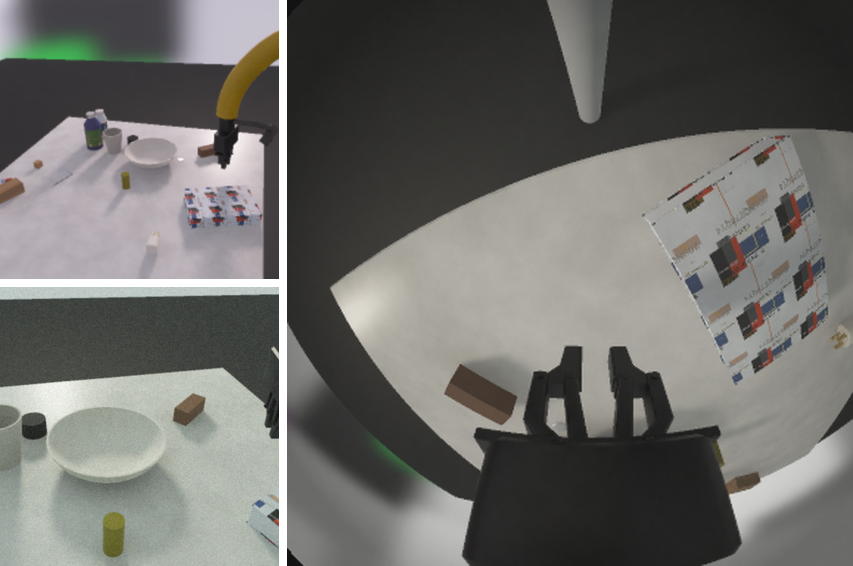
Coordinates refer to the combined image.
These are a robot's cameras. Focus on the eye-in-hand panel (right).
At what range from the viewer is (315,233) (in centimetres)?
123.7

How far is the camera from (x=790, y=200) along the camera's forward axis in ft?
0.36

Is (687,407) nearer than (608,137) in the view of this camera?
Yes

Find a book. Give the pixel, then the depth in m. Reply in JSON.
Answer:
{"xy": [748, 254], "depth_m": 0.128}

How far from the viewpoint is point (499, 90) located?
33.36 inches

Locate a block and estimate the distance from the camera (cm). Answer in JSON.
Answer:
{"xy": [480, 395], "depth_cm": 21.9}

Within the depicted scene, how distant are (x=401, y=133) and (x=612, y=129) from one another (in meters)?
1.09

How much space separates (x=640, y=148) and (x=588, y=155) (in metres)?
0.94

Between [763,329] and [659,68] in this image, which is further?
[659,68]

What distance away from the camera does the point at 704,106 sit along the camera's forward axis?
0.79 metres

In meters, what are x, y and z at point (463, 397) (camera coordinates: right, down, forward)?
(-0.109, 0.115, 0.216)

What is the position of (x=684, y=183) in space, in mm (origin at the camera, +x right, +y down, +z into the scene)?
(76, -67, 144)

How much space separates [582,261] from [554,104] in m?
1.02

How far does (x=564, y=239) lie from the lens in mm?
169

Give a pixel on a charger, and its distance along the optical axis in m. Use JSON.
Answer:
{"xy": [847, 332], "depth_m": 0.154}

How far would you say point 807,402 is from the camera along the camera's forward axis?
238 mm

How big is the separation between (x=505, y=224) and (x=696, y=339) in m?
0.18

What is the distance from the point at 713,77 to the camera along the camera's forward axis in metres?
0.71

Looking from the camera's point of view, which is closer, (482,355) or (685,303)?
(685,303)

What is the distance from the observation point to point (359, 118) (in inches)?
34.75
